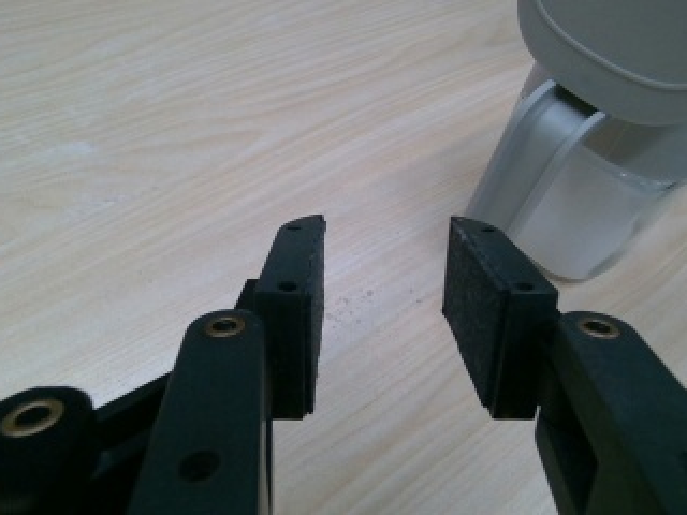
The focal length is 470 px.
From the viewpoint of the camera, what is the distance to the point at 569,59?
0.14m

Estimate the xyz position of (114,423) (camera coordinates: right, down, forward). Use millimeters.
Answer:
(-33, 24, 67)

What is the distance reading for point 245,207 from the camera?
226mm

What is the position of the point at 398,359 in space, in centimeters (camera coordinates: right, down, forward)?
(2.2, 4.0, 18.5)

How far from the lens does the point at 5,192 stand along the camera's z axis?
218 mm

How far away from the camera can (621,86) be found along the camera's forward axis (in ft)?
0.43

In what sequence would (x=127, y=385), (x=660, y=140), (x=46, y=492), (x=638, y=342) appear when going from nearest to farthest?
(x=46, y=492) → (x=638, y=342) → (x=660, y=140) → (x=127, y=385)

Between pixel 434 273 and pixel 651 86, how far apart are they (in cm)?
11.2

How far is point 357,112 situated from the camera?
0.919 ft

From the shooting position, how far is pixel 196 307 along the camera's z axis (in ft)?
0.63

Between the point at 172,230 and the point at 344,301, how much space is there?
0.09 metres

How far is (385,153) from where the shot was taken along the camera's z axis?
0.850ft

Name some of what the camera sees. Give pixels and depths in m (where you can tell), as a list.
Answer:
- clear container (591, 204)
- grey hinged lid (655, 48): 0.119 m

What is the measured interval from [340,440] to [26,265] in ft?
0.48

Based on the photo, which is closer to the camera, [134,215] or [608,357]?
[608,357]

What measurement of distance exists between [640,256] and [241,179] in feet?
0.68

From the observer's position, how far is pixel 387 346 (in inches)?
7.39

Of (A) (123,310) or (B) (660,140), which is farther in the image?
(A) (123,310)
